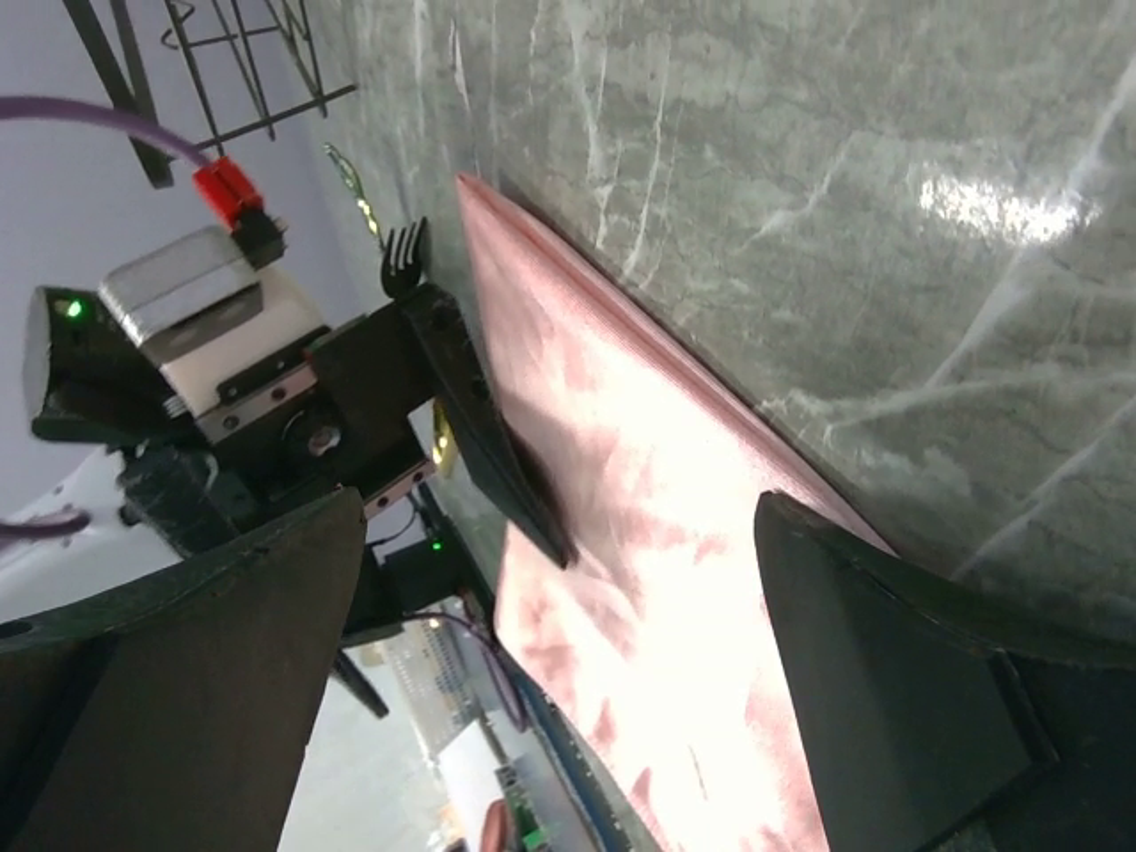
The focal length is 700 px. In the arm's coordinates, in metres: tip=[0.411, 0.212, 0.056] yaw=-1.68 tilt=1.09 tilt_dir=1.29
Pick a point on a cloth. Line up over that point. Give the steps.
Cloth: at (648, 643)
Spot straight below the gripper: (705, 451)
Error right in the picture ≈ -0.020 m
Error up in the picture ≈ -0.114 m
Picture right, in the arm's axes = (cos(yaw), sin(yaw)) = (cos(-1.68), sin(-1.68)) = (-0.109, -0.994)
Picture up, in the arm's axes = (-sin(yaw), cos(yaw)) = (0.994, -0.109)
Move = error right × picture right + error up × picture up = -0.020 × (-0.109, -0.994) + (-0.114) × (0.994, -0.109) = (-0.111, 0.032) m
Goal = tip + move = (0.411, 0.212) + (-0.111, 0.032) = (0.300, 0.244) m
Distance to move = √((-0.111)² + 0.032²) = 0.116 m
Lined up before moving (within 0.02 m)? 0.116 ≥ 0.02, so no
